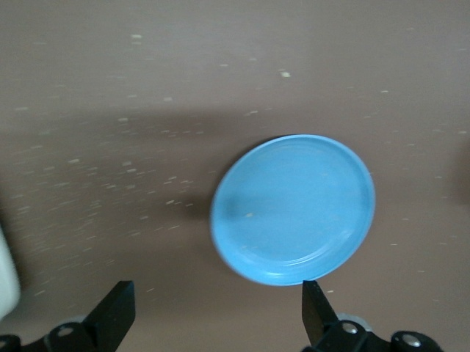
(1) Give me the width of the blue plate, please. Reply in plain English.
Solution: It measures about 20.2 centimetres.
